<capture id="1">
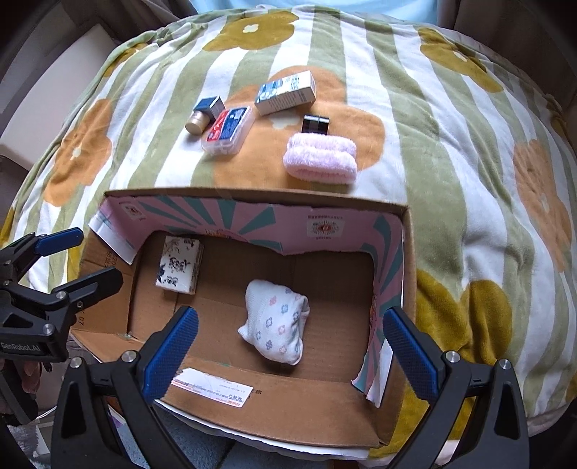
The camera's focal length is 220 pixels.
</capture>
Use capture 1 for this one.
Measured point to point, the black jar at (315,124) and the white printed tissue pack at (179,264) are 22 cm apart.
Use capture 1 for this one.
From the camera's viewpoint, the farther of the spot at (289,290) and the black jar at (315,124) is the black jar at (315,124).
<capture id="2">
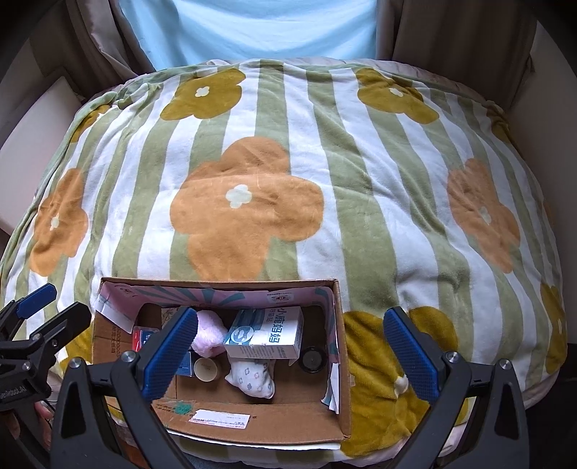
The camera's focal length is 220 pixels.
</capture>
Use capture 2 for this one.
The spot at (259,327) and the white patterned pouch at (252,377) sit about 6 cm from each other.
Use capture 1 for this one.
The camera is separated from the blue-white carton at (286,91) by 24 cm.
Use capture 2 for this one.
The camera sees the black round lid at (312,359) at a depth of 23 cm.
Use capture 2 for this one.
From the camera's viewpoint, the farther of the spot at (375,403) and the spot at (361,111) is the spot at (361,111).
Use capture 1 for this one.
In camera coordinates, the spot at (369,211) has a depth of 14 cm.
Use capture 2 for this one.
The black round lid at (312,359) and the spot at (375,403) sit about 11 cm from each other.
